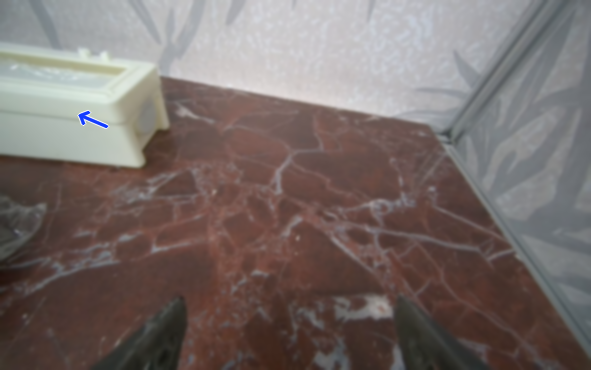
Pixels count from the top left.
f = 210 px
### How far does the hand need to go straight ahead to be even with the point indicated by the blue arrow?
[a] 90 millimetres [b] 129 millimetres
b

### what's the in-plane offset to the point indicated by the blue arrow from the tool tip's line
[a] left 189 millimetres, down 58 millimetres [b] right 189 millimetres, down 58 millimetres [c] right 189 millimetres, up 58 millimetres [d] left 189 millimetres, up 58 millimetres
d

